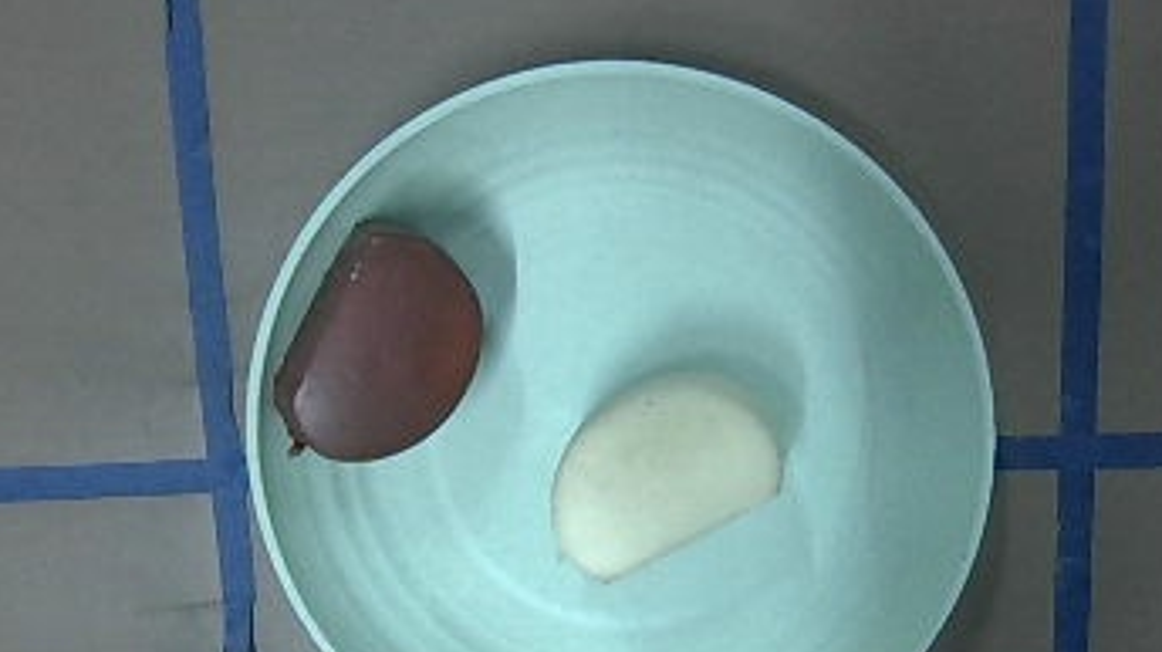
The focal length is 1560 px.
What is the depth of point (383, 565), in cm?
44.3
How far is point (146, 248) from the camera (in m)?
0.43
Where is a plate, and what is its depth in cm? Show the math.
Location: (650, 217)
Opposite edges: (250, 462), (990, 400)
Size in pixels = √((990 - 250)² + (462 - 400)²) = 743 px
True size ≈ 19.7 cm
Distance = focal length × true size / size in pixels = 1560 × 19.7 / 743 = 41.4 cm
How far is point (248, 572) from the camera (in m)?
0.45
